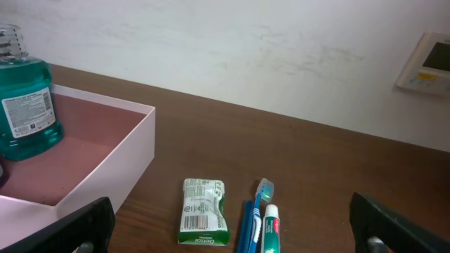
Hand cam up/down from the tool axis for the green soap packet at x=204, y=227: down
closer to TCP (the toothbrush at x=266, y=187/the bottle at x=31, y=133): the toothbrush
the green soap packet at x=204, y=227 left-right relation to gripper: left
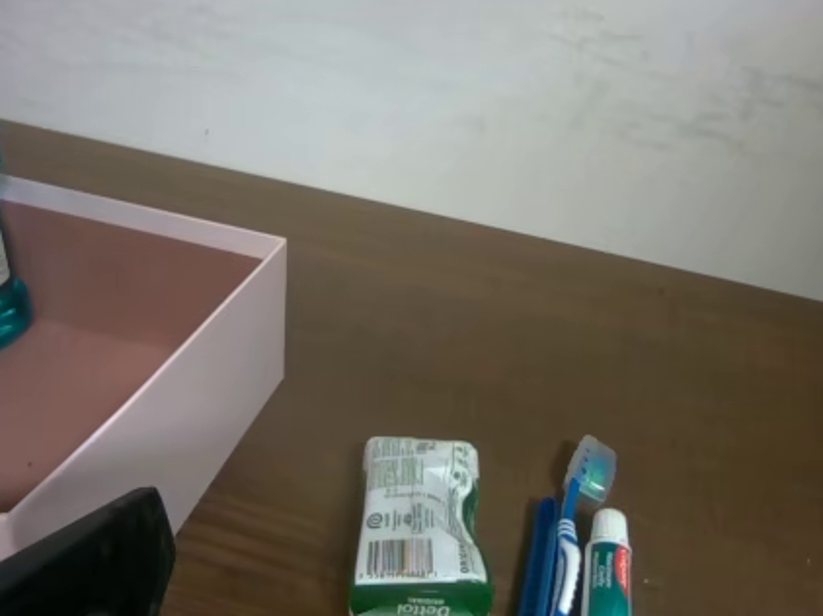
Hand cam up/down from the tool axis for the green soap packet at x=422, y=581: down
the green soap packet at x=422, y=581 left-right relation to gripper: left
